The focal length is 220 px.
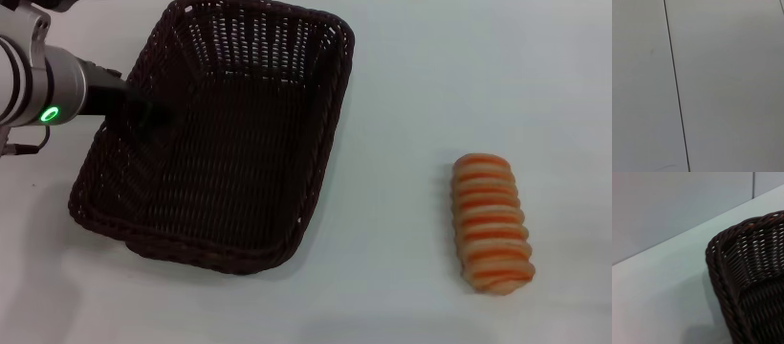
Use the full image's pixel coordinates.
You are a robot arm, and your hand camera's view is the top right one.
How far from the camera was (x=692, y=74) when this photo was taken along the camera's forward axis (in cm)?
55.6

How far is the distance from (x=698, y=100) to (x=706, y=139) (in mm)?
97

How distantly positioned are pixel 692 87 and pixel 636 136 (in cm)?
17.6

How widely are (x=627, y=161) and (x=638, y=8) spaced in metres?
0.372

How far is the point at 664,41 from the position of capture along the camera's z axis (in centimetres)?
55.6

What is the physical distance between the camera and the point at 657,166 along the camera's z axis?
1.559 feet

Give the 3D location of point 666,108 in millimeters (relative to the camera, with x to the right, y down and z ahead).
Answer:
(-74, 53, 514)

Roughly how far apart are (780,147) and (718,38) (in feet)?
1.094

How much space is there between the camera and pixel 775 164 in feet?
1.821

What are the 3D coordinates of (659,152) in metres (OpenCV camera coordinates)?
(-0.086, 0.148, 0.484)

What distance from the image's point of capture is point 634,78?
1.678 ft

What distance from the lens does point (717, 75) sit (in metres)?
0.574

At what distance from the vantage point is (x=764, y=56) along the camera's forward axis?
630mm

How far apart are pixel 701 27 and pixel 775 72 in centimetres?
24.7

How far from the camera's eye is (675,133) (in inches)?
19.92

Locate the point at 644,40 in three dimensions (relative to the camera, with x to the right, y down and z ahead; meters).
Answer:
(-0.133, -0.113, 0.542)

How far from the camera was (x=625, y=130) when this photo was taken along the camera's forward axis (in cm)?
47.7

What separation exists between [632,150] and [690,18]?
0.367 meters
